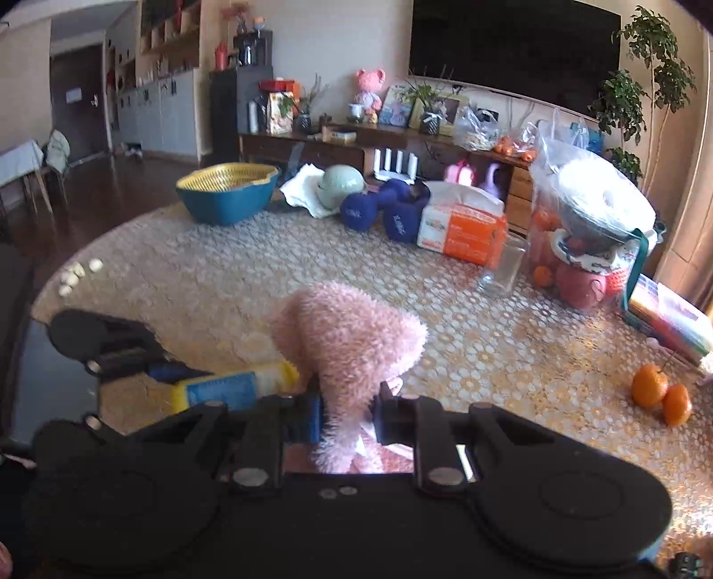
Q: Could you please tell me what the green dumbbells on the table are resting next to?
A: The dumbbells are blue, not green.
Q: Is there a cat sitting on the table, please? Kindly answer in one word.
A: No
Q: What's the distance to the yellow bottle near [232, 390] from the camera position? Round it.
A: 20 centimeters
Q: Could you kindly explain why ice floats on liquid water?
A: Ice floats because it is less dense than liquid water.
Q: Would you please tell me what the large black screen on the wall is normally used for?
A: Watching programmes and films.
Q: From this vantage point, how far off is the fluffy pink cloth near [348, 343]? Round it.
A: 12 centimeters
